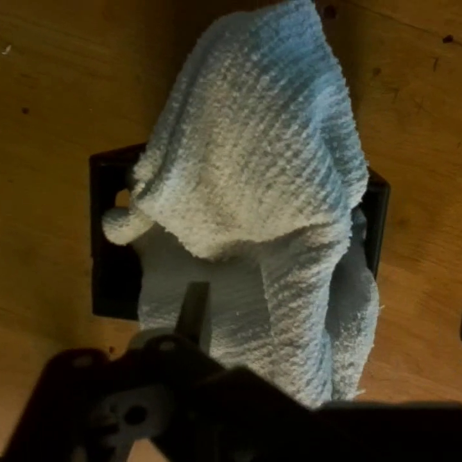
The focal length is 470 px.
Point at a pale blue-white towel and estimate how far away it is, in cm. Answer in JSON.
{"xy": [248, 147], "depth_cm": 18.0}
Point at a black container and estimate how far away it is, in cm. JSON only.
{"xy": [116, 289], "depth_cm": 23.2}
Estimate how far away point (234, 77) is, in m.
0.174
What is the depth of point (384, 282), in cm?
35.0
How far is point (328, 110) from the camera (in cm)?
18.3
